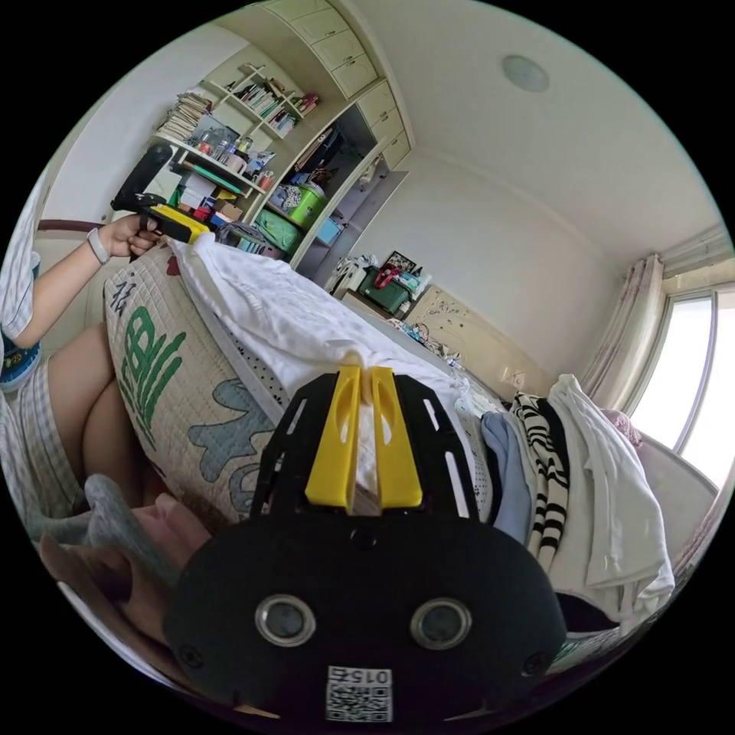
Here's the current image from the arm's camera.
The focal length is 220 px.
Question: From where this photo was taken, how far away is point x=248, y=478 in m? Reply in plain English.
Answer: The distance between the lens and point x=248, y=478 is 0.16m.

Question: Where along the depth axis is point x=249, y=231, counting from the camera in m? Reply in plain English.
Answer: Along the camera's viewing axis, point x=249, y=231 is 1.34m out.

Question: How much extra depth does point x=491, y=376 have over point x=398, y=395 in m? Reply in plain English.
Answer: Relative to the camera, point x=491, y=376 is deeper than point x=398, y=395 by 2.34m.

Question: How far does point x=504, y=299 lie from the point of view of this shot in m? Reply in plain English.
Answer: Relative to the camera, point x=504, y=299 sits at a depth of 2.28m.

